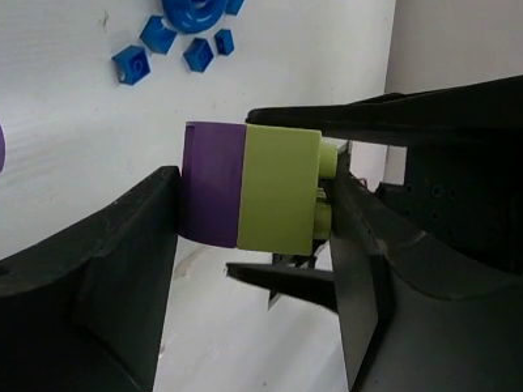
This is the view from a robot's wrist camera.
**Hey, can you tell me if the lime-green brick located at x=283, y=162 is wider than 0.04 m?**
No.

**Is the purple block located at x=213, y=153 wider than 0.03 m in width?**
No.

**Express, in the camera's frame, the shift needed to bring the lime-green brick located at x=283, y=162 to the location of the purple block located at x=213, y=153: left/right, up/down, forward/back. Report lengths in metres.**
0.018 m left; 0.002 m up; 0.002 m forward.

